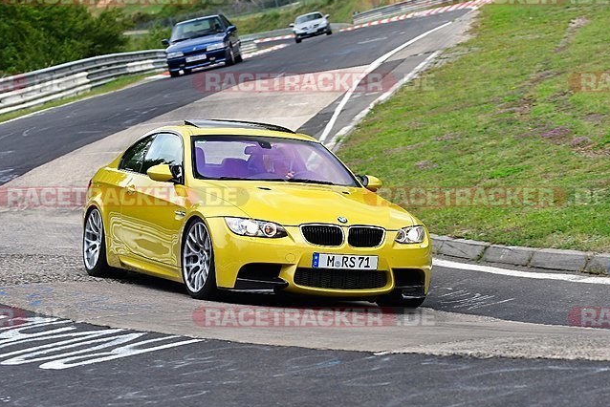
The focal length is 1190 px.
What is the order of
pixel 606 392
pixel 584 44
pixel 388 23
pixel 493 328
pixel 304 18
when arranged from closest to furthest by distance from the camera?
pixel 606 392, pixel 493 328, pixel 584 44, pixel 388 23, pixel 304 18

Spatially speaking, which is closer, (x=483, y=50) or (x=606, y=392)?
(x=606, y=392)

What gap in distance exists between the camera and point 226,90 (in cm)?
3102

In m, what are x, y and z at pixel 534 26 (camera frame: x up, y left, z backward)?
(4.67, -6.06, -31.32)

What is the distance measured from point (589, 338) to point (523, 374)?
133cm

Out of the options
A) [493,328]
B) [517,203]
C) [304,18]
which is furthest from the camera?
[304,18]

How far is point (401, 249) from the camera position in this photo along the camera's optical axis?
9.63m

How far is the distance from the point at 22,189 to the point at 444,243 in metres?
8.27

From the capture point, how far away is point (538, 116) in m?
18.8

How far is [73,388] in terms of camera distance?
626 centimetres

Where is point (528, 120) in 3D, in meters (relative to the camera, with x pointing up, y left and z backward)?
(1.30, -3.51, -18.65)

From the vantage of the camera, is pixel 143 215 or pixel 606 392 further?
pixel 143 215

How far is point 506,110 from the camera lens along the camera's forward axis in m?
19.9

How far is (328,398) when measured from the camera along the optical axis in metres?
5.70

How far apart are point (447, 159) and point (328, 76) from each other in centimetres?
1377

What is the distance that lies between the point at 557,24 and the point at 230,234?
23.1 metres

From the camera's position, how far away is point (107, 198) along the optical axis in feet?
37.5

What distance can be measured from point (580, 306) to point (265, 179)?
9.48 ft

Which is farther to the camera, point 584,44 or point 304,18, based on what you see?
point 304,18

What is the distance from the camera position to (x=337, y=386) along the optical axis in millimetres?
5939

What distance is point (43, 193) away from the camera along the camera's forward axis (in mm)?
18416

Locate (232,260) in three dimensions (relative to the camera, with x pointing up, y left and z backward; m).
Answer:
(-0.44, 0.56, -9.20)

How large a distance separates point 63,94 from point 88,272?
80.8 ft
